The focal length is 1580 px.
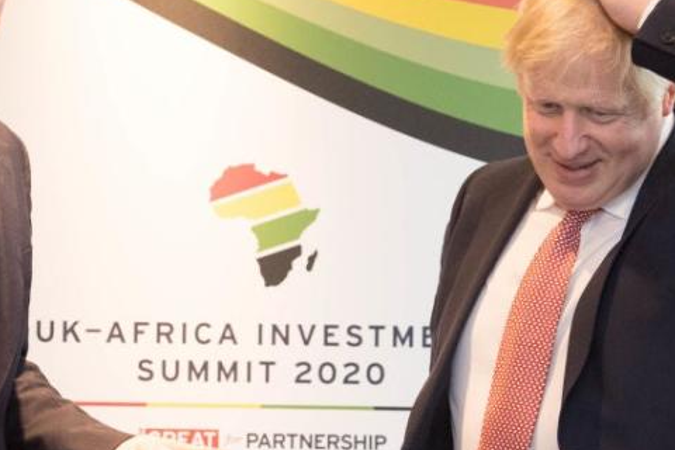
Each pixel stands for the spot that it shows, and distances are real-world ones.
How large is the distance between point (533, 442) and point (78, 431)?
0.74 m

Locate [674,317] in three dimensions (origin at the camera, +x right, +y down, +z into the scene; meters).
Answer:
(0.50, 0.14, 2.36)

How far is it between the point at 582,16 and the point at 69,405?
107 centimetres

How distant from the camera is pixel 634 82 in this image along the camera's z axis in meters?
2.45

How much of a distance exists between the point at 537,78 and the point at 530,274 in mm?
316

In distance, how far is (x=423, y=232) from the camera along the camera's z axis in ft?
13.8

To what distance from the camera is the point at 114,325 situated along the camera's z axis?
416 cm

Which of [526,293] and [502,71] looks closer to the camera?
[526,293]

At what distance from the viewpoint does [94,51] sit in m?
4.17

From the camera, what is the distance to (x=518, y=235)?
2.67 meters

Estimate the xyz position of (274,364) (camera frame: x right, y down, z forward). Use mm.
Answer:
(-165, 368, 4165)

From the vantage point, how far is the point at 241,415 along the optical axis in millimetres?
4166

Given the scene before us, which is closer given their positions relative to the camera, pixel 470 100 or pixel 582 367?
pixel 582 367

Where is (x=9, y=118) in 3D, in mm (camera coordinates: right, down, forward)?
(-868, -281, 4145)

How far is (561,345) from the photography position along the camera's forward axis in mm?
2466

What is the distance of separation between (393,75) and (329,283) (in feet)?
1.89

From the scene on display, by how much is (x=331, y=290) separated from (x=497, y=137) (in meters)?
0.60

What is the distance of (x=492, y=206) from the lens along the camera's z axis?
8.99 ft

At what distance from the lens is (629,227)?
2439 mm

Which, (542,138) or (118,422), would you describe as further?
(118,422)

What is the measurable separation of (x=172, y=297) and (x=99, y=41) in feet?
2.32
